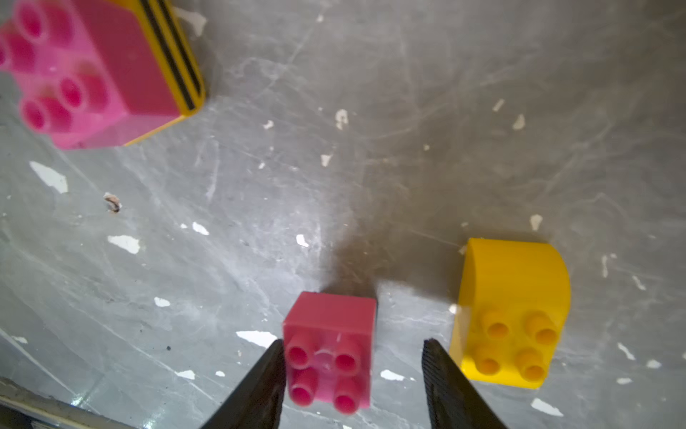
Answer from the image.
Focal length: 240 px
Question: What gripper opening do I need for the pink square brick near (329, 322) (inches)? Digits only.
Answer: 1.3

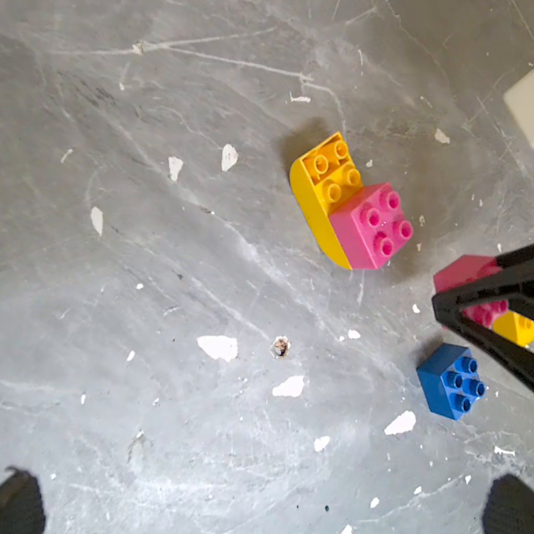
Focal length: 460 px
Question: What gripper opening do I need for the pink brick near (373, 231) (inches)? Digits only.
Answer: 1.4

